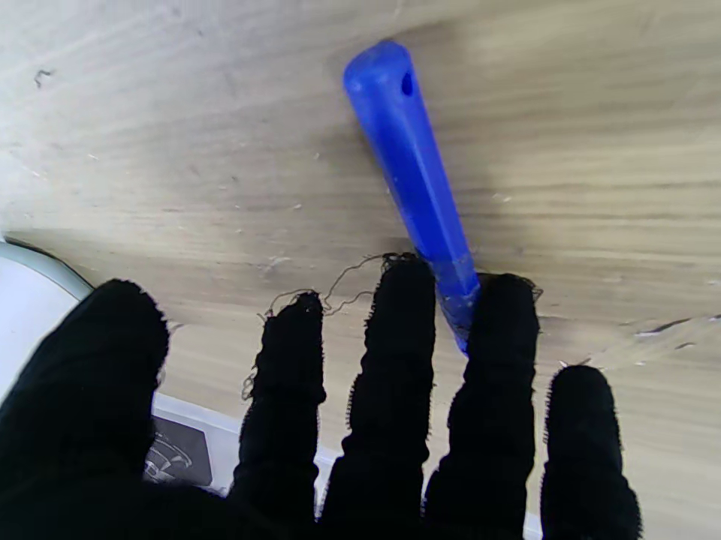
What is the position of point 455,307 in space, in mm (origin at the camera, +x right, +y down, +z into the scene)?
(29, 12, 125)

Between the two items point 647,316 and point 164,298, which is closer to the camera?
point 647,316

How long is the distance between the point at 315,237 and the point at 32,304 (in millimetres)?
240

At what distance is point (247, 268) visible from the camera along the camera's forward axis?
0.188 m

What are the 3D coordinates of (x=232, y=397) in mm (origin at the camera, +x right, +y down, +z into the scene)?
(-156, 157, 495)

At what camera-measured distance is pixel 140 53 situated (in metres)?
0.111

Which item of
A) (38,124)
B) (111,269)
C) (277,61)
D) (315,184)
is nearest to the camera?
(277,61)

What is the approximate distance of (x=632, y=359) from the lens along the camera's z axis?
0.137m

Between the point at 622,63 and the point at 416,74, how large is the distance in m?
0.037

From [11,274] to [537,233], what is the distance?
12.54 inches

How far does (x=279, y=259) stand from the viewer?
17.1 cm

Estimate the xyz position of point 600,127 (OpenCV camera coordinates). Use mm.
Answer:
(47, -28, 81)

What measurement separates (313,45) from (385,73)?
0.078 feet

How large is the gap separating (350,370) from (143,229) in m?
0.138

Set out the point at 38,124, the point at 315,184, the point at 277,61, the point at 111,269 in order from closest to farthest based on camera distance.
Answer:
the point at 277,61, the point at 315,184, the point at 38,124, the point at 111,269

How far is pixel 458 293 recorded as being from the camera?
0.120 meters

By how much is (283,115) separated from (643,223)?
0.092 meters

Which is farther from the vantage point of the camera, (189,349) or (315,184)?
(189,349)

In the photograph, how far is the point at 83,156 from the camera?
0.163 meters

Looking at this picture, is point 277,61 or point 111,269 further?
point 111,269

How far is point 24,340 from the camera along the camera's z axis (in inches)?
10.55

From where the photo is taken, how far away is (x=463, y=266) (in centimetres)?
11.1

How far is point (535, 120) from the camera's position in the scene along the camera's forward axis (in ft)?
0.280
